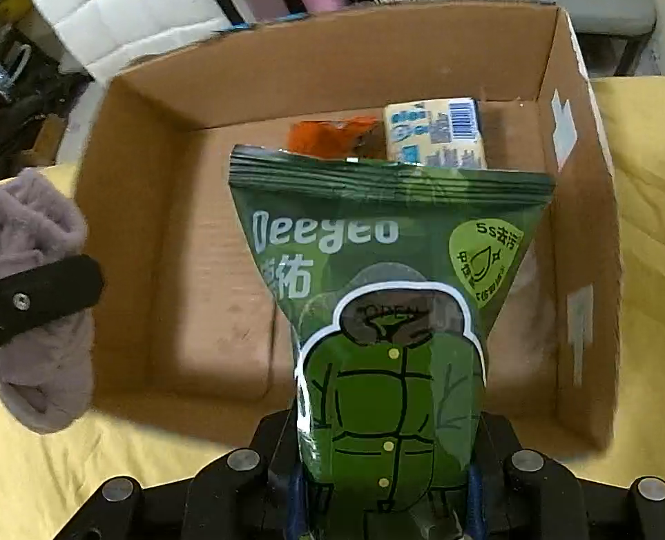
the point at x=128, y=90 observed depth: 11.1 in.
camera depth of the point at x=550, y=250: 9.8 in.
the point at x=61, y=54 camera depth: 63.8 in.
